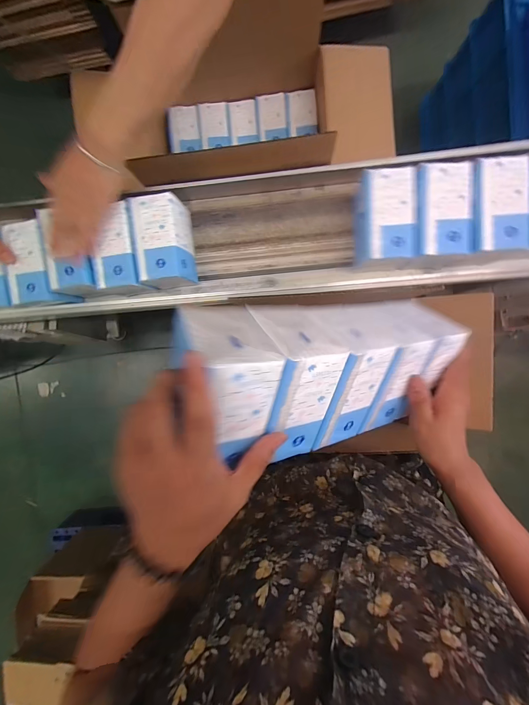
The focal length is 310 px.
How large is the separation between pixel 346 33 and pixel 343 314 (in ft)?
5.118

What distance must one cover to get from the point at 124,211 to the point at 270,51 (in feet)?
1.418

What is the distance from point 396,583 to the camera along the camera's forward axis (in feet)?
0.748

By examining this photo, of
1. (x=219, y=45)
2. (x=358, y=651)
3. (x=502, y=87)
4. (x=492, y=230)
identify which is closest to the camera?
(x=358, y=651)

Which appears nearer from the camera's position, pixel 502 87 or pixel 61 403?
pixel 502 87

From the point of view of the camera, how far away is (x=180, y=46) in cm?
35.0

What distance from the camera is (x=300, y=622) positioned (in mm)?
210

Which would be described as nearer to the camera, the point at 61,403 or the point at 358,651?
the point at 358,651

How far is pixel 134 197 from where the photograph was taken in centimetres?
44.1

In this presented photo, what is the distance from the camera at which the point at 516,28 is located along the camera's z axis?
782mm

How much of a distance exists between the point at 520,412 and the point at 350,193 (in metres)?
1.403

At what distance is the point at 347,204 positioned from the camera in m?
0.497

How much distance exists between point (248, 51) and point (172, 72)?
32.4cm

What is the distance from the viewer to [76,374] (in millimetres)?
1467

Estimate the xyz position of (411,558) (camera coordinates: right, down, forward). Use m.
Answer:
(0.112, 0.157, 0.237)

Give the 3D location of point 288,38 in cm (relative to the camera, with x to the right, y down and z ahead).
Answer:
(4.2, -55.6, 55.1)

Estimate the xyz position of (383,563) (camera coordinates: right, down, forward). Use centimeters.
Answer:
(9.0, 16.0, 23.6)

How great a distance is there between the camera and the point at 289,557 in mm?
252

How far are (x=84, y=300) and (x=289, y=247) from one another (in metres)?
0.368

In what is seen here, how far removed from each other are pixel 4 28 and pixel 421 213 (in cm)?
142.7

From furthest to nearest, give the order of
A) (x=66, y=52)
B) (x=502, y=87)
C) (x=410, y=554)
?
(x=66, y=52), (x=502, y=87), (x=410, y=554)

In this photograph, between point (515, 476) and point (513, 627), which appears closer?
point (513, 627)

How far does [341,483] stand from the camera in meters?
0.357
